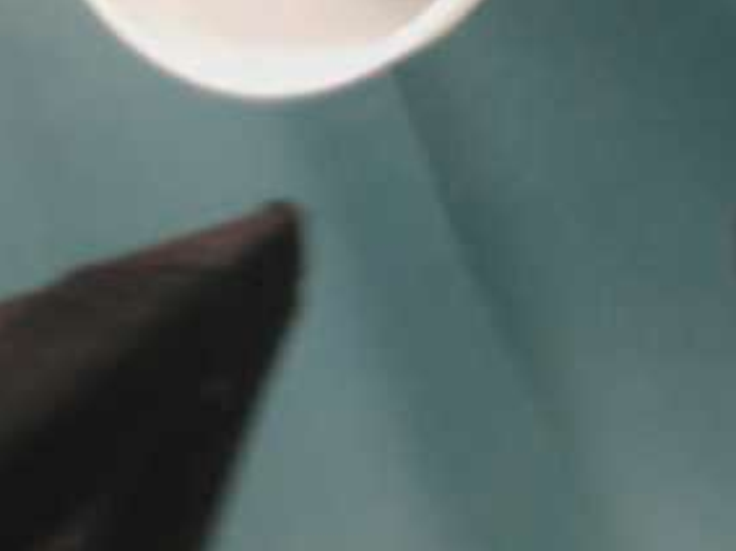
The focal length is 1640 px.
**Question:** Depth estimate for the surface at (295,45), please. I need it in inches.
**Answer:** 11.0 in

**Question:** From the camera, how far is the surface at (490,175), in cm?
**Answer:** 31.0 cm

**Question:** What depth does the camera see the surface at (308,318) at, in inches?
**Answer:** 12.6 in

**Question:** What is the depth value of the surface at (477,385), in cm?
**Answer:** 31.1 cm

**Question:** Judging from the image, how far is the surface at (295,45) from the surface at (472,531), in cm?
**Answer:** 9.9 cm

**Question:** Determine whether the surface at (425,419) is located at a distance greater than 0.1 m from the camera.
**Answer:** yes

